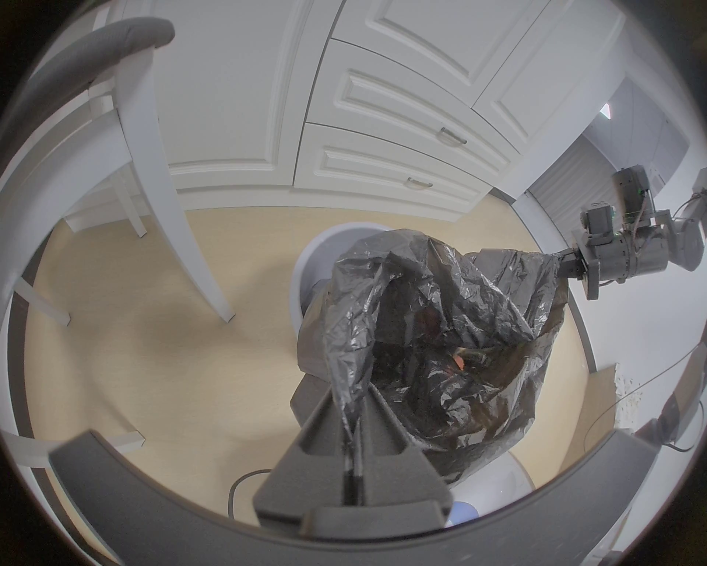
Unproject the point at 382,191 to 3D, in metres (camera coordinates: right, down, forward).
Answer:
(0.092, -0.301, 0.579)

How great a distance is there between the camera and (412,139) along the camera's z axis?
0.421m

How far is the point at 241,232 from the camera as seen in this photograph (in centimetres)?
45.6

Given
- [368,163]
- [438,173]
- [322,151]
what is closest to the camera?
[322,151]

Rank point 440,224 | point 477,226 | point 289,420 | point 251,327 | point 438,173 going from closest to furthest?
point 289,420, point 251,327, point 438,173, point 440,224, point 477,226

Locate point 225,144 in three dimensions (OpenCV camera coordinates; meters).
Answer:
(-0.281, -0.305, 0.308)

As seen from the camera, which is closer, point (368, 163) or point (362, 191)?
point (368, 163)

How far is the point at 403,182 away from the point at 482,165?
0.318m

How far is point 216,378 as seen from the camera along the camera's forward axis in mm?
291

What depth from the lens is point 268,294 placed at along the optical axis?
412mm

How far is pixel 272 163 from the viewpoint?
15.64 inches

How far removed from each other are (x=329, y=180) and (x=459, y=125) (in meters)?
0.403

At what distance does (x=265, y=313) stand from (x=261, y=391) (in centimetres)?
16.3

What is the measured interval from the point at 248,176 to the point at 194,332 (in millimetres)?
385

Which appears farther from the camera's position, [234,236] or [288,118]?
[234,236]

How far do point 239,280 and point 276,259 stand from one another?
0.103 metres

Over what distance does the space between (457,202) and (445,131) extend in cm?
37.5

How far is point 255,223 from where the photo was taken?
1.588 feet

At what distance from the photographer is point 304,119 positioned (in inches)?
12.70

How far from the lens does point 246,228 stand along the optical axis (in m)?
0.467

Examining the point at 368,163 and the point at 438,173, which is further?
the point at 438,173

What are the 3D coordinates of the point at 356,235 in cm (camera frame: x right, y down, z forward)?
(0.5, -6.8, 26.4)

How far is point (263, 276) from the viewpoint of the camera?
0.426m
